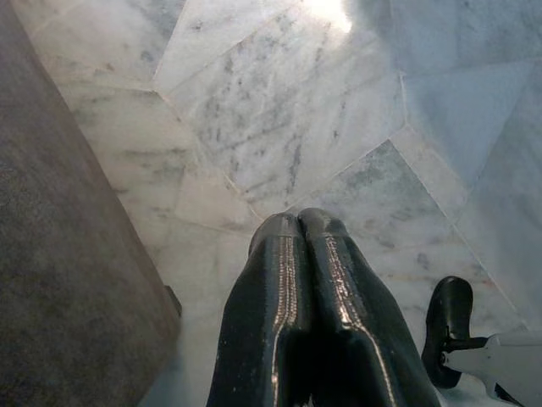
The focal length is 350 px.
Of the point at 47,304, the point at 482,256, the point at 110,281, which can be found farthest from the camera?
the point at 482,256

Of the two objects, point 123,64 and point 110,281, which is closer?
point 110,281

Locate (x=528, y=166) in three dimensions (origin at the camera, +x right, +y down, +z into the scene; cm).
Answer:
(47.7, -7.0, 64.0)

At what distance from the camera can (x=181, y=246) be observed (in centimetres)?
64.5

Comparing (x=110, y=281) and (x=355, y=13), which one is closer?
(x=110, y=281)

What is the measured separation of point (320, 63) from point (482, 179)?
1.236ft

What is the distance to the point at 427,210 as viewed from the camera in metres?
0.638

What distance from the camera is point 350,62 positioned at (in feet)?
2.143

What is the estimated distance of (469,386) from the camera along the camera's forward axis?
0.628 meters

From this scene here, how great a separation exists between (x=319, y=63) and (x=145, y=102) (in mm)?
345

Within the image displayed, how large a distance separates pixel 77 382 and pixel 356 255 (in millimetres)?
216

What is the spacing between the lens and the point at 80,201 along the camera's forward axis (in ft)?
1.114

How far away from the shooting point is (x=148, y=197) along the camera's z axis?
25.65 inches

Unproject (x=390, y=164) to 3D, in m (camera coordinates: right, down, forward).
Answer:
(0.217, -0.074, 0.642)

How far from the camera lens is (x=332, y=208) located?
2.103 ft

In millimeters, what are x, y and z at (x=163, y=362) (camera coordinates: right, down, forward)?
(-111, 157, 336)

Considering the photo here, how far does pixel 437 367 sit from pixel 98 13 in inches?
36.11

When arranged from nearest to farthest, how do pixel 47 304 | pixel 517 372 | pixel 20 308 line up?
pixel 20 308 < pixel 47 304 < pixel 517 372

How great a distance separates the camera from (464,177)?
0.640m

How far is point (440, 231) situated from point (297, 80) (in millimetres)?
392

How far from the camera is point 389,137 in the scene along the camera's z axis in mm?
645

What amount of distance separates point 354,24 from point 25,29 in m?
0.636
